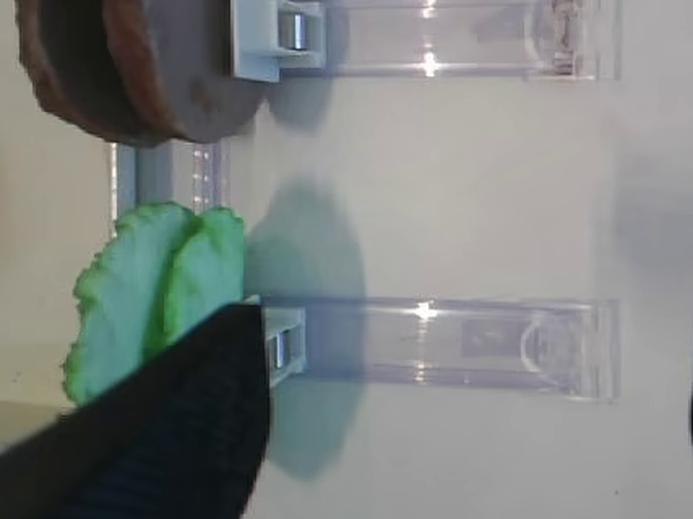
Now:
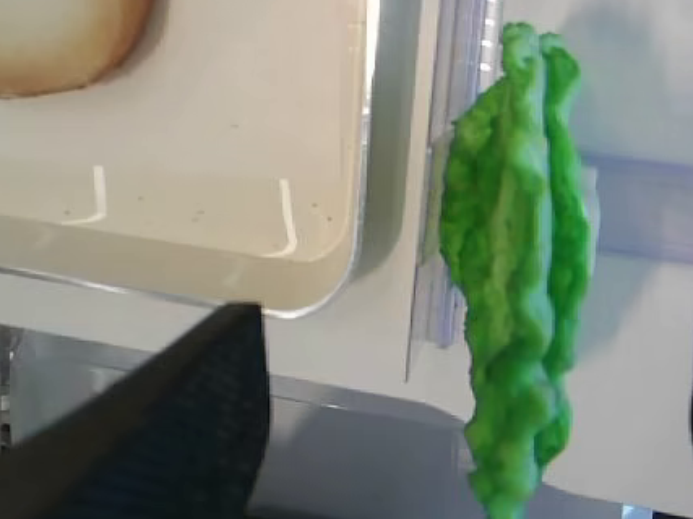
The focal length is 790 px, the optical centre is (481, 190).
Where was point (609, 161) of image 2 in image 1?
[317, 302]
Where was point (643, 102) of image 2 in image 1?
[336, 255]
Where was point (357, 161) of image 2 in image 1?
hidden
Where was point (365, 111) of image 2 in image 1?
hidden
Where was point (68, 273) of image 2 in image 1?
out of view
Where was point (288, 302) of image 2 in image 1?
hidden
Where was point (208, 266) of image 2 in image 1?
[18, 420]
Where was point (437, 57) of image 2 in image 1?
hidden
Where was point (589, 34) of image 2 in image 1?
[291, 208]
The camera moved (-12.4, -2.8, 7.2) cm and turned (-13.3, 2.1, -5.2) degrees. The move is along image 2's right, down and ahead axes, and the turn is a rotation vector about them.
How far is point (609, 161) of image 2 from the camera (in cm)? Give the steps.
Match in image 1: (317, 302)
Lens distortion: small
With the camera's turn undone = (317, 302) rotated by (13.3, -2.1, 5.2) degrees = (286, 101)
Disparity in x = 286 − 609 = -323 px
Pixels from centre = 286 − 481 = -195 px
Depth = (focal length × move right − pixels from centre × move ahead) / disparity = (790 × (-12.4) − (-195) × 7.2) / (-323) = (-9796 − (-1404)) / (-323) = -8392 / (-323) = 26.0 cm
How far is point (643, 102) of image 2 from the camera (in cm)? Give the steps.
Match in image 1: (336, 255)
Lens distortion: small
With the camera's turn undone = (336, 255) rotated by (13.3, -2.1, 5.2) degrees = (307, 56)
Disparity in x = 307 − 643 = -336 px
Pixels from centre = 307 − 481 = -174 px
Depth = (focal length × move right − pixels from centre × move ahead) / disparity = (790 × (-12.4) − (-174) × 7.2) / (-336) = (-9796 − (-1252.8)) / (-336) = -8543.2 / (-336) = 25.4 cm
